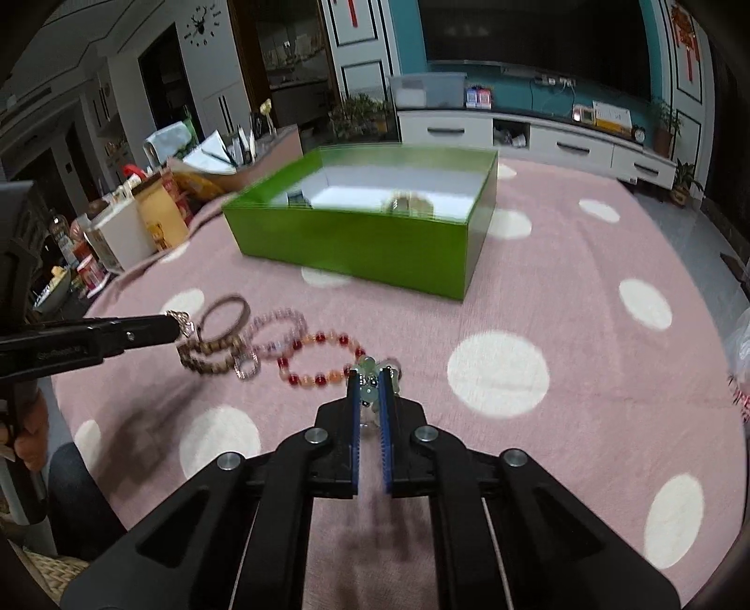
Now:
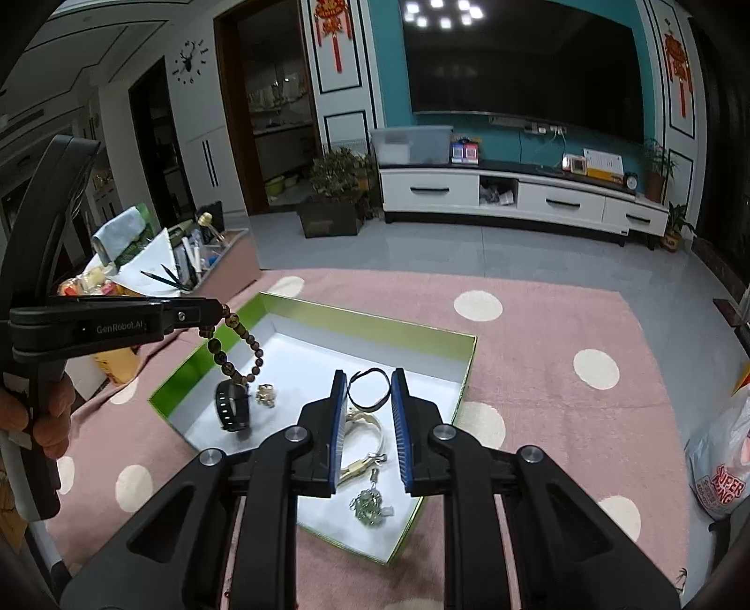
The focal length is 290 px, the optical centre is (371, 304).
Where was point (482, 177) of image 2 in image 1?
[495, 120]
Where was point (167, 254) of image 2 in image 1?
[219, 148]
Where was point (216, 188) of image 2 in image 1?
hidden
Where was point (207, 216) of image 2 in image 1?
[268, 105]
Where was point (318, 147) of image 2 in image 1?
[336, 95]
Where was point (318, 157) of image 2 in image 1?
[336, 105]
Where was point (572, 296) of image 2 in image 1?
[574, 174]
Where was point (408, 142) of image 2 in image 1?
[423, 87]
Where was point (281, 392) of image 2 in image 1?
hidden
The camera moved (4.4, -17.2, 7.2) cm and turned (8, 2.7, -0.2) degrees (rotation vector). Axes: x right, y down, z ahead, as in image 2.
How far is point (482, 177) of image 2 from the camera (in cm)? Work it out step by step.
Same point in image 1: (495, 120)
Lens distortion: too large to triangulate
Estimated depth ≈ 153.7 cm
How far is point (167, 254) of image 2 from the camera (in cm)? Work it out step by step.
Same point in image 1: (219, 148)
Lens distortion: too large to triangulate
Estimated depth ≈ 45.8 cm
